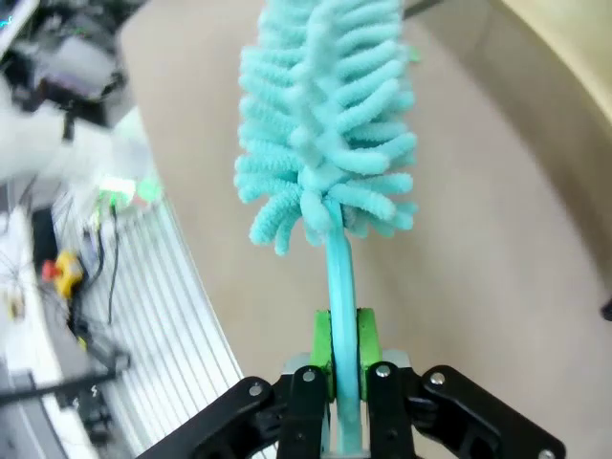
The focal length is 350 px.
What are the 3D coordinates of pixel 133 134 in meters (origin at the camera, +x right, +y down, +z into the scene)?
(-0.333, -0.210, 0.627)

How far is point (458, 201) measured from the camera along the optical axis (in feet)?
0.954

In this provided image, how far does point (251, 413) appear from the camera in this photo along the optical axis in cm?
9.0

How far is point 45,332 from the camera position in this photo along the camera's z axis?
0.612 metres

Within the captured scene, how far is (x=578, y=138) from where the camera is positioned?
0.791 feet

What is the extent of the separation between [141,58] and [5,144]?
0.274 meters

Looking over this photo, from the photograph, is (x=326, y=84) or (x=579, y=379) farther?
(x=579, y=379)

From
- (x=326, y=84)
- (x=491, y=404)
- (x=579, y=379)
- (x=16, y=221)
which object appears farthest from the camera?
(x=16, y=221)

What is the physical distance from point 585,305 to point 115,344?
765 millimetres

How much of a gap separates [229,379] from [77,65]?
6.511ft

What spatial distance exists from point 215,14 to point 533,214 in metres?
0.488

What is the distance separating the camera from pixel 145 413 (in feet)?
1.906

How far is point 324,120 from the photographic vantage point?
0.122 meters

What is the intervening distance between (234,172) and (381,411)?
34.6 centimetres

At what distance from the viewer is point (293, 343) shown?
0.348m

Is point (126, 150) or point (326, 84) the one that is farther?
point (126, 150)

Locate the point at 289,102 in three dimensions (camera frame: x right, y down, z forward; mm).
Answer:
(-4, -50, 123)

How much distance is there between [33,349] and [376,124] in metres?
0.860

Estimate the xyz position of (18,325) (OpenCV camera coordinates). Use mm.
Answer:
(-673, 209, 623)

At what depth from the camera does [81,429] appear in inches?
21.58

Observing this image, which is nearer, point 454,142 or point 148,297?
point 454,142

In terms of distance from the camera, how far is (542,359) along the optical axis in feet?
0.807

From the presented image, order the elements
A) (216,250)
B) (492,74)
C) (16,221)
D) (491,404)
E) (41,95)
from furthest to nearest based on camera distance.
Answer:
(41,95) → (16,221) → (216,250) → (492,74) → (491,404)
